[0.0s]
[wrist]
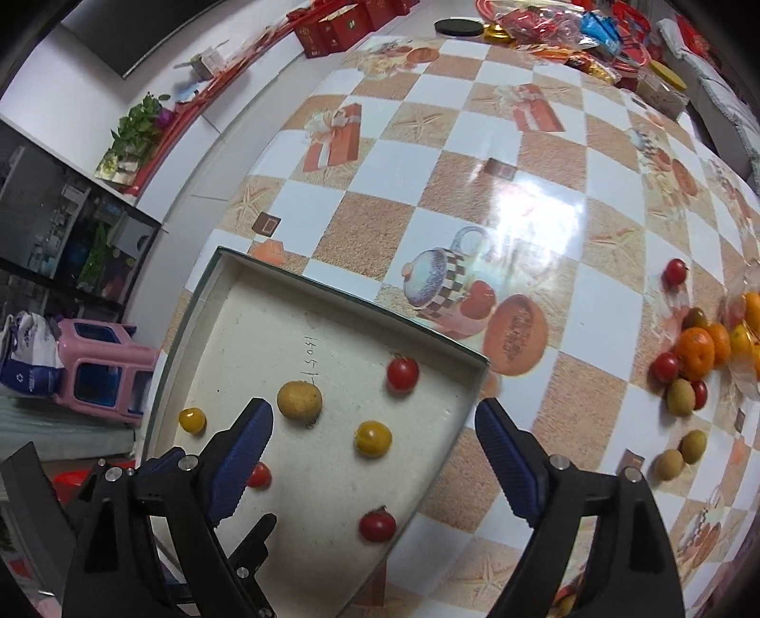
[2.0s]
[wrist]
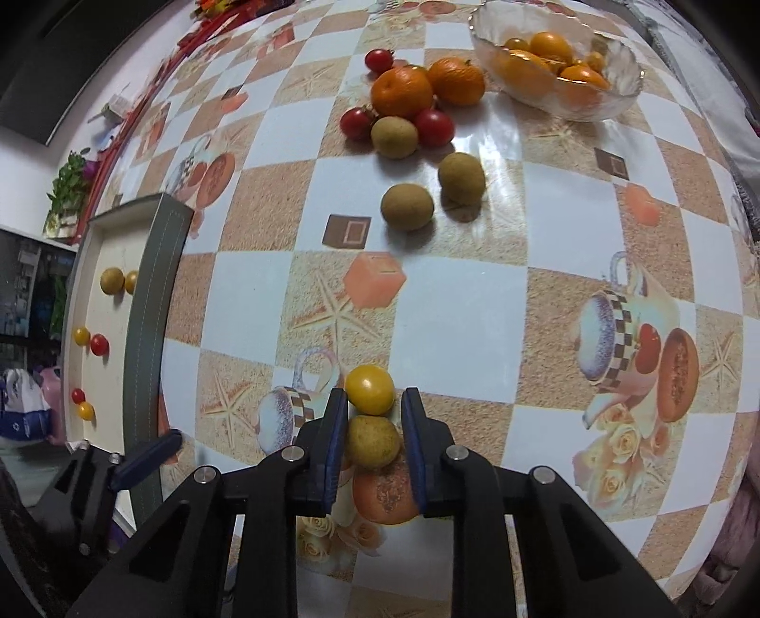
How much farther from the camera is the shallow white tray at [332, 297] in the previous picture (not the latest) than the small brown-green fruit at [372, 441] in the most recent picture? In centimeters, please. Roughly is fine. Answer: 7 cm
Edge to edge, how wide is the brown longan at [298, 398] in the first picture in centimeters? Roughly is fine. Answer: ~3 cm
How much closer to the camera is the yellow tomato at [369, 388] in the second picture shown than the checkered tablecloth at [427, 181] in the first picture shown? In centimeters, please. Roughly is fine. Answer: 9 cm
